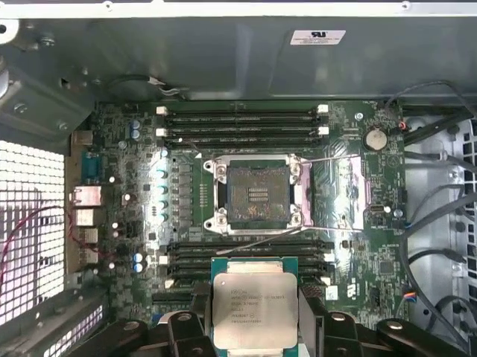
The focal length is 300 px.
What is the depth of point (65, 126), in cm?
21.8
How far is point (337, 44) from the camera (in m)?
0.186
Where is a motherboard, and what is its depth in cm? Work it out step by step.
Position in the image: (201, 180)
Opposite edges: (96, 210), (405, 214)
Size in the image = sqrt((405 - 96)^2 + (214 - 210)^2) = 309 px
Physical size: about 28.9 cm
Depth = focal length * physical size / size in the image = 300 * 28.9 / 309 = 28.1 cm
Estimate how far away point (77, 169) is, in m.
0.263
